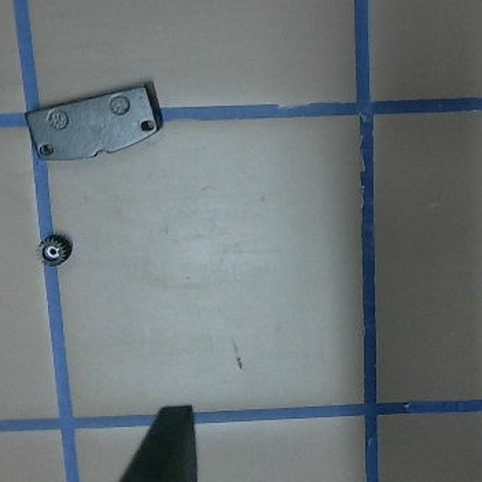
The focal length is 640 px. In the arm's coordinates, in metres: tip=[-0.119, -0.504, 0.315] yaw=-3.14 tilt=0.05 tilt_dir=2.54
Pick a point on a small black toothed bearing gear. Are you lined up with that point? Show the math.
Small black toothed bearing gear: pixel (55, 247)
Where the gripper would land: (338, 204)
Gap right in the image ~ -0.211 m
Gap up in the image ~ -0.027 m
Image right, in the arm's axes = (cos(yaw), sin(yaw)) = (cos(-3.14), sin(-3.14)) = (-1.000, -0.002)
Image up, in the arm's axes = (-sin(yaw), cos(yaw)) = (0.002, -1.000)
Move = gap right * image right + gap up * image up = -0.211 * (-1.000, -0.002) + (-0.027) * (0.002, -1.000) = (0.211, 0.027) m
Target = tip + move = (-0.119, -0.504) + (0.211, 0.027) = (0.092, -0.477) m
Length of the move = sqrt(0.211**2 + 0.027**2) = 0.213 m
Lined up (within 0.02 m)? 0.213 >= 0.02, so no
